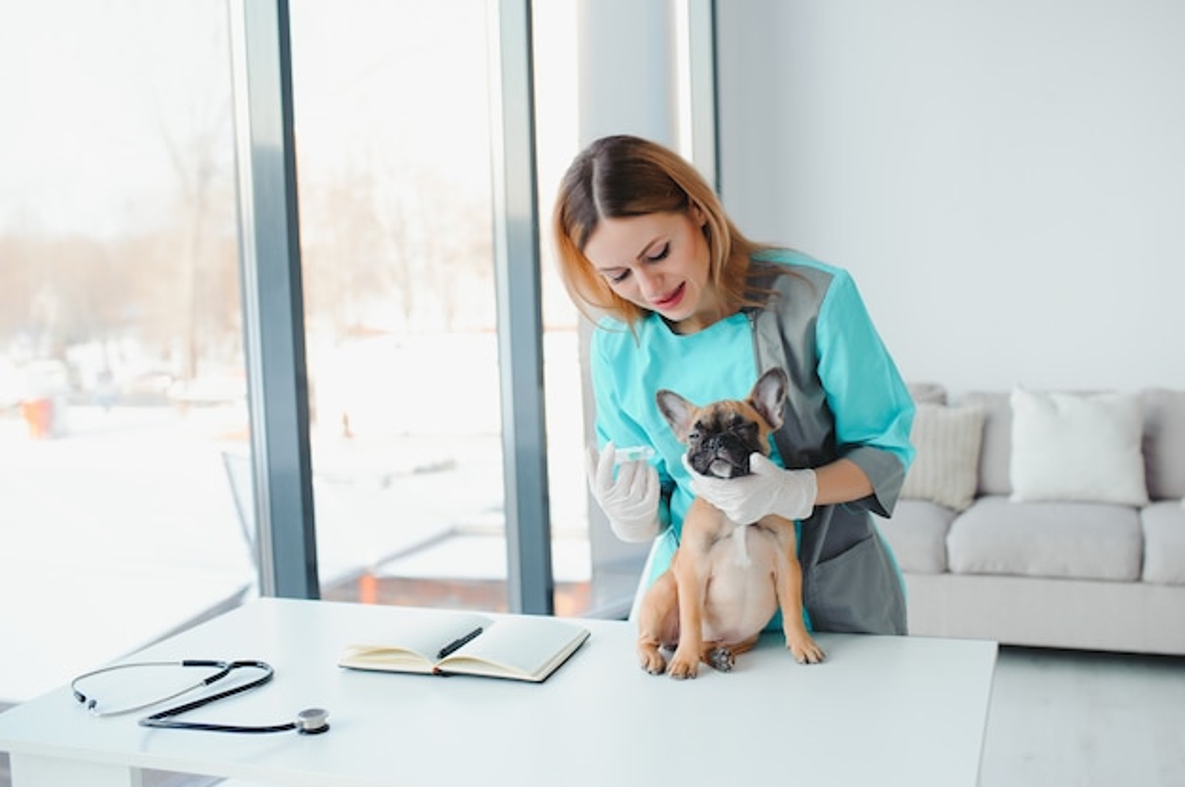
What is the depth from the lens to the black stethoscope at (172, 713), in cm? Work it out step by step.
Opposite edges: (82, 705), (325, 710)
Physical span parallel to the image plane ≈ 32.3 cm
Span in the image = √((325 - 82)² + (710 - 705)²) = 243 px
Focal length ≈ 1190 px
Depth = focal length · physical span / span in the image = 1190 · 32.3 / 243 = 158.2 cm
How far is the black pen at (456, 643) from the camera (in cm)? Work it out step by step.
Opposite edges: (436, 657), (483, 628)
Physical span parallel to the image plane ≈ 8.1 cm
Span in the image = √((483 - 436)² + (657 - 628)²) = 55 px
Depth = focal length · physical span / span in the image = 1190 · 8.1 / 55 = 175.3 cm
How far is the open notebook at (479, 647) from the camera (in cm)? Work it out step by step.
Opposite edges: (350, 644), (567, 660)
Physical span parallel to the image plane ≈ 31.1 cm
Span in the image = √((567 - 350)² + (660 - 644)²) = 218 px
Depth = focal length · physical span / span in the image = 1190 · 31.1 / 218 = 169.8 cm
